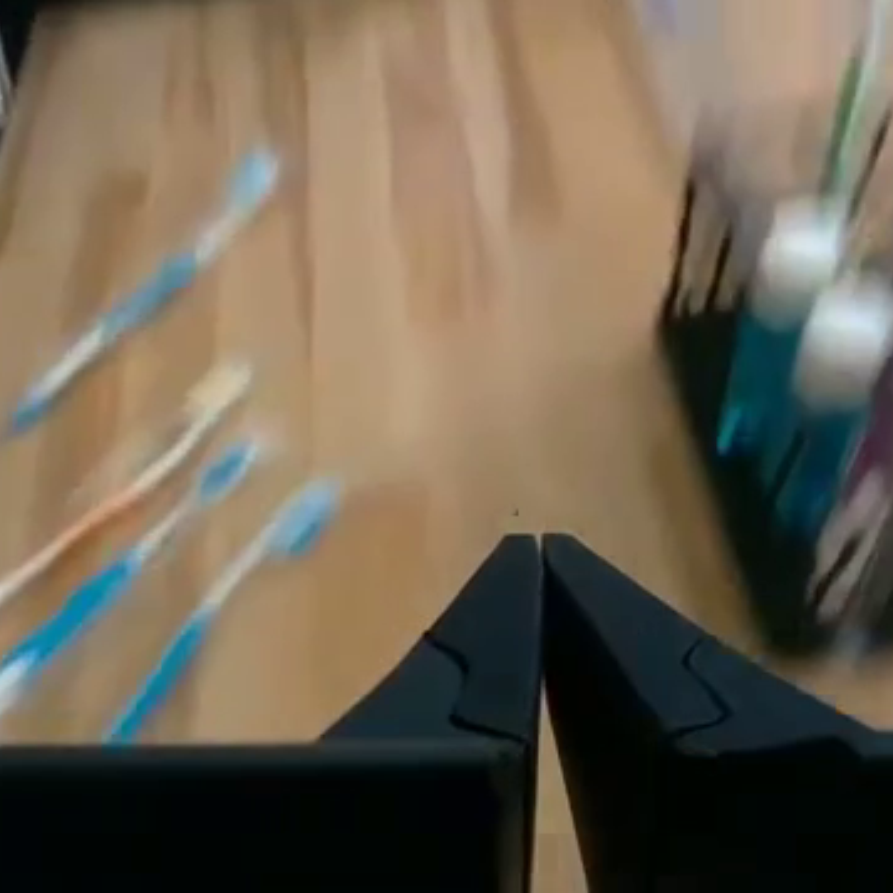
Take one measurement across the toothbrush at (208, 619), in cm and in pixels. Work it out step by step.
Actual size ~ 11.5 cm
Edge pixels: (114, 722), (333, 485)
Size in pixels = sqrt((333 - 114)**2 + (722 - 485)**2) = 323 px
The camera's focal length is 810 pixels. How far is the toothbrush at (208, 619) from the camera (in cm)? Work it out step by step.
Distance = focal length * actual size / size in pixels = 810 * 11.5 / 323 = 28.8 cm
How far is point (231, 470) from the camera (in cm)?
33.1
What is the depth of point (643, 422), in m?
0.326
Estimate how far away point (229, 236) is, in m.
0.406
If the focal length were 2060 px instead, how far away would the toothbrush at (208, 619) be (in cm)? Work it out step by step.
Distance = focal length * actual size / size in pixels = 2060 * 11.5 / 323 = 73.3 cm
